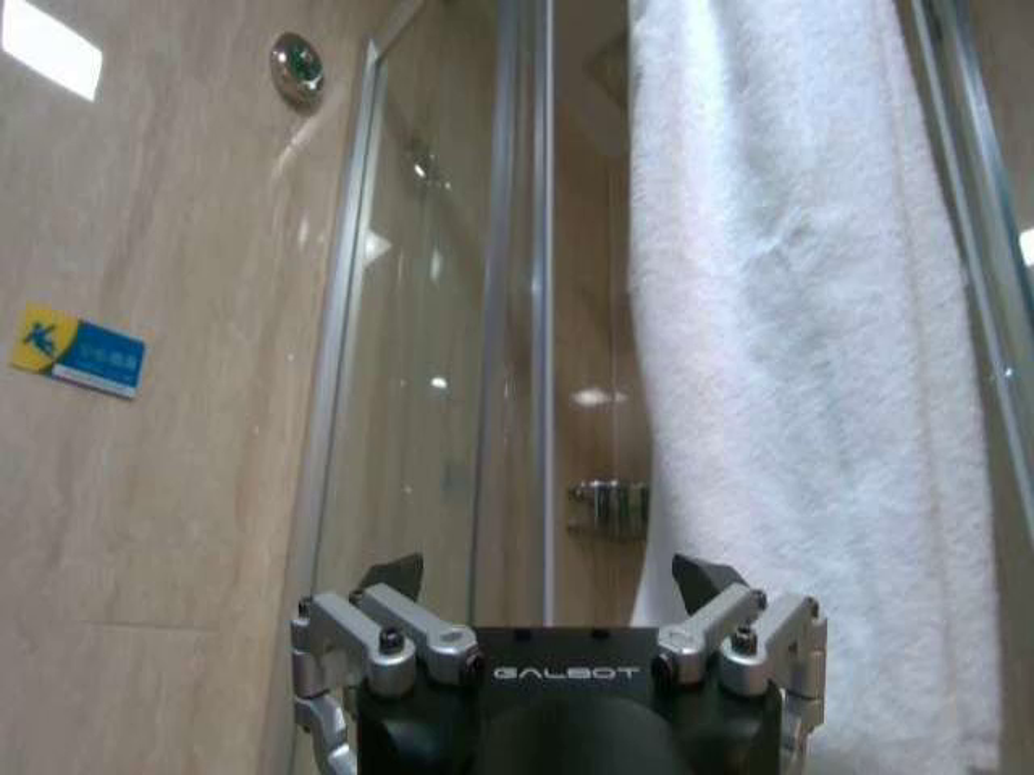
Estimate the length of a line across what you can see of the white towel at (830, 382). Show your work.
Real span ~ 25.0 cm
Endpoints: (649, 407), (973, 363)
Span in the image = sqrt((973 - 649)**2 + (407 - 363)**2) = 327 px
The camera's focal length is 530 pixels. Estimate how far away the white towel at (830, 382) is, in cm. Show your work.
Depth = focal length * real span / span in the image = 530 * 25.0 / 327 = 40.5 cm
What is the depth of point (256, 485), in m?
0.780
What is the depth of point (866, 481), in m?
0.369
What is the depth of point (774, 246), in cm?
45.3
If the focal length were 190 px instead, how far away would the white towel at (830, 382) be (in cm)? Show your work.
Depth = focal length * real span / span in the image = 190 * 25.0 / 327 = 14.5 cm
